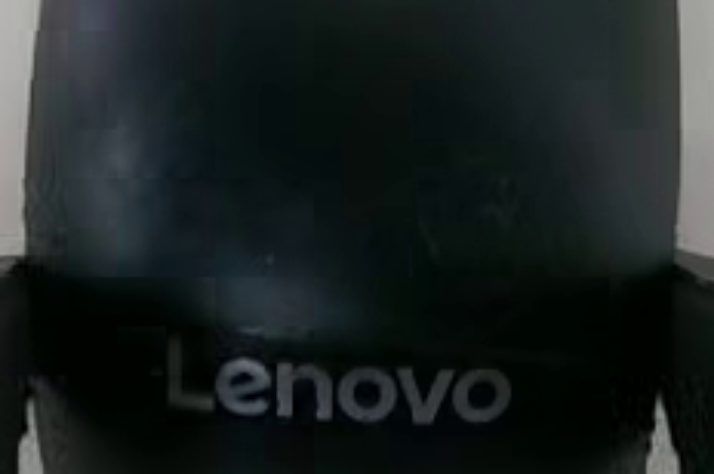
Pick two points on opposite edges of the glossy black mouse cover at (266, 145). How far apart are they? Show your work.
Actual size ~ 5.3 cm
Edge pixels: (33, 135), (675, 165)
Apparent size = sqrt((675 - 33)**2 + (165 - 135)**2) = 643 px
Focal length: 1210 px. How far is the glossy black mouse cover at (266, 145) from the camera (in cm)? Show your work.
Depth = focal length * actual size / apparent size = 1210 * 5.3 / 643 = 10.0 cm
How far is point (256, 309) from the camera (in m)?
0.090
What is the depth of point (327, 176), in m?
0.091
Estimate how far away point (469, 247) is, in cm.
8.9
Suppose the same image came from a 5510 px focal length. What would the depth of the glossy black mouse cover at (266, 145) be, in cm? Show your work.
Depth = focal length * actual size / apparent size = 5510 * 5.3 / 643 = 45.4 cm
